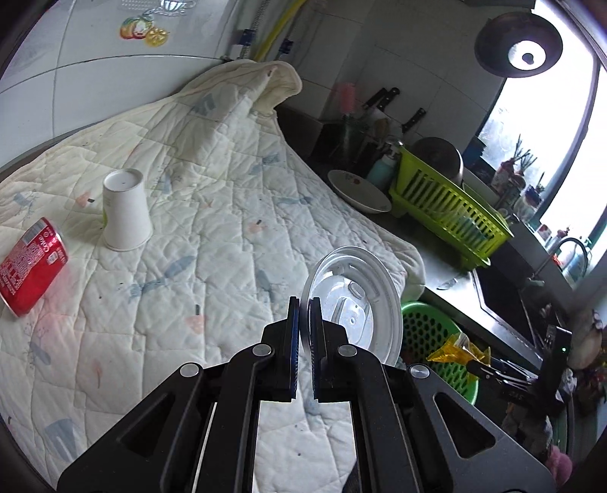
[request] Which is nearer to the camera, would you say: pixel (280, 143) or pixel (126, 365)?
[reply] Pixel (126, 365)
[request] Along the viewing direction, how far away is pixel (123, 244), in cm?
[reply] Around 22.4 cm
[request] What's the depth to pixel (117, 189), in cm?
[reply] Around 19.0 cm
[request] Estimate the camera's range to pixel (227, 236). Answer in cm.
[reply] Around 31.8 cm
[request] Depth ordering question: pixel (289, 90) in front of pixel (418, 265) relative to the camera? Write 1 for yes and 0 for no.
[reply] 1
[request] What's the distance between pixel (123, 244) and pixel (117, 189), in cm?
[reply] Around 7.1 cm
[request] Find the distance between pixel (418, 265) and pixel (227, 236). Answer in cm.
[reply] Around 36.0 cm
